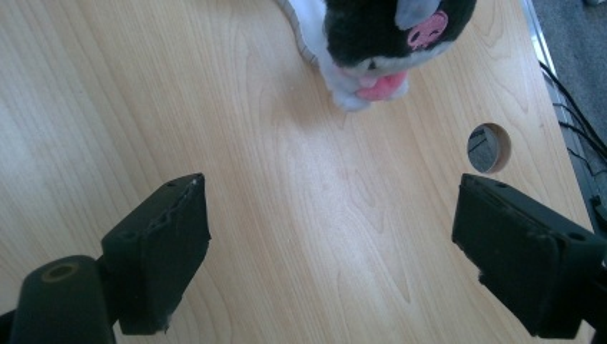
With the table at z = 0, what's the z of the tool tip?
Approx. 15.1cm
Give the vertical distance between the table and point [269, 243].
Approx. 0.0cm
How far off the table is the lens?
Approx. 26.0cm
